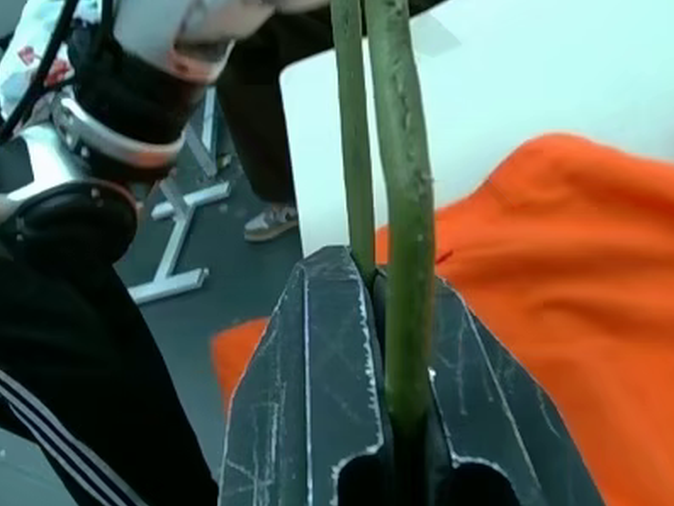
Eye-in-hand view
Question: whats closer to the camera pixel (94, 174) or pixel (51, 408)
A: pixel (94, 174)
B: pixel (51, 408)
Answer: A

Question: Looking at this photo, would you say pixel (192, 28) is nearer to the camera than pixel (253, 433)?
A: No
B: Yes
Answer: A

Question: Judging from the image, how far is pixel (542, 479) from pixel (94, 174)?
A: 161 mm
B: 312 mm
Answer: B

